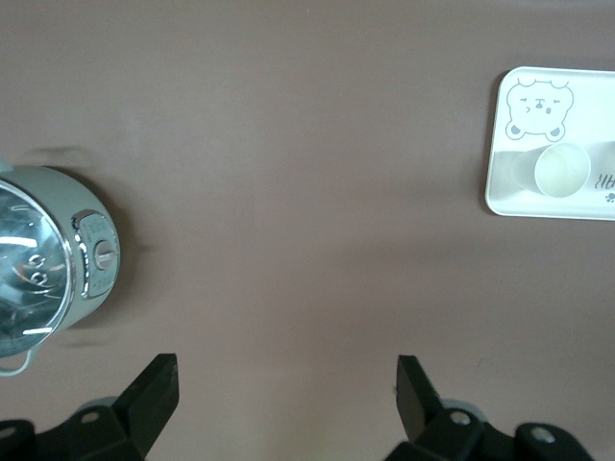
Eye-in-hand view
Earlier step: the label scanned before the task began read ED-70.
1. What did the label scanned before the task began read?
The label read ED-70.
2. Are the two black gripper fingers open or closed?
The gripper fingers are open, with a wide gap between them.
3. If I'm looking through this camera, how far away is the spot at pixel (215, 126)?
56 cm
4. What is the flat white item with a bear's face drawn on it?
A tray
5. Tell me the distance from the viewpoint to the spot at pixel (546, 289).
62 cm
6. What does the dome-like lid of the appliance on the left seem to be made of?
Clear glass or plastic
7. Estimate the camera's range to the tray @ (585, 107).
56 cm
